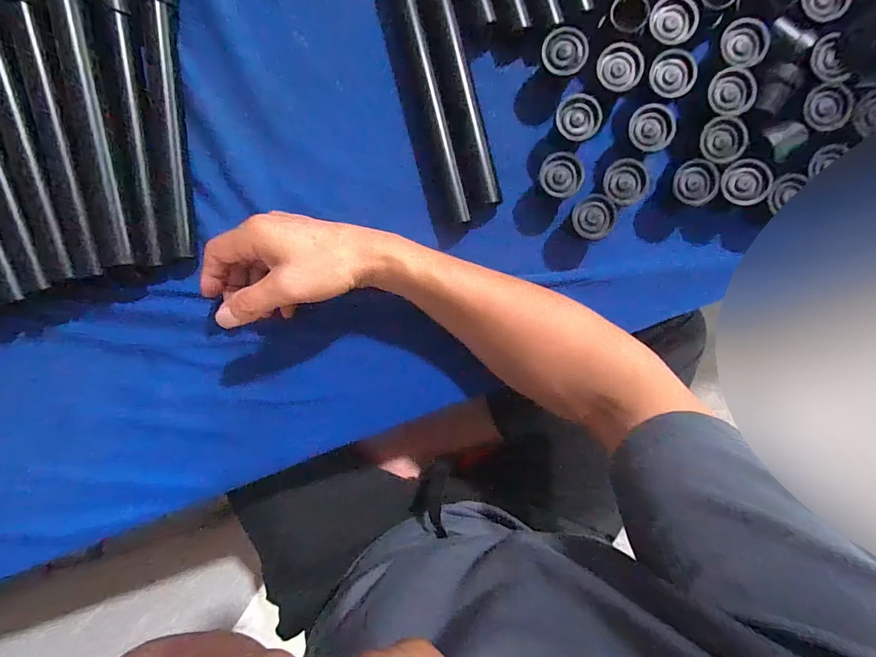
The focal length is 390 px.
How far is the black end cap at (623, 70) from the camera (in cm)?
30.3
